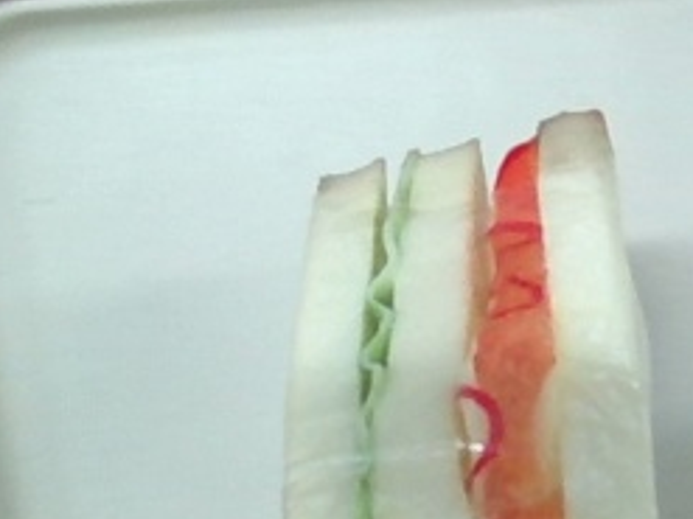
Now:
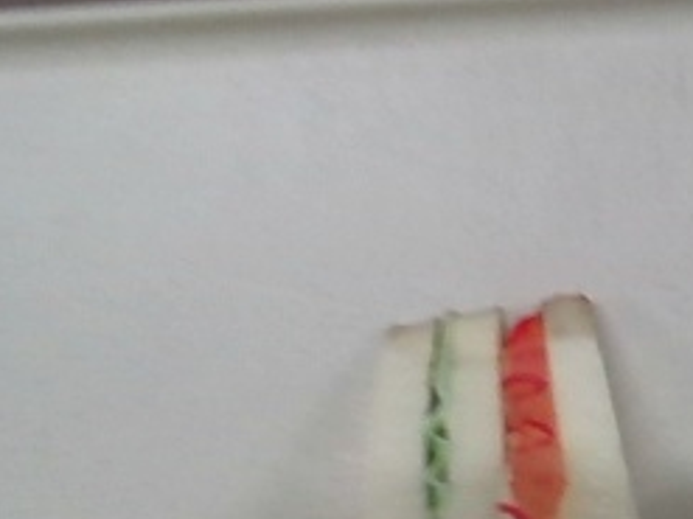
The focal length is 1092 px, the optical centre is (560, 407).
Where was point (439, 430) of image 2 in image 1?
moved
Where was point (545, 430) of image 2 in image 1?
moved
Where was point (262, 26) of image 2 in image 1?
out of view
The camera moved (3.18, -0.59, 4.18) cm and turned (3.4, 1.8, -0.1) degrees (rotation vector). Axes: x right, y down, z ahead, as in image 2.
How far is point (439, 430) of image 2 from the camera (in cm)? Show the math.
Match in image 1: it moved, so can't triangulate
Depth by eye ~ 21.3 cm
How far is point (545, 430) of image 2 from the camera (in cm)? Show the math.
Match in image 1: it moved, so can't triangulate
Depth by eye ~ 21.0 cm
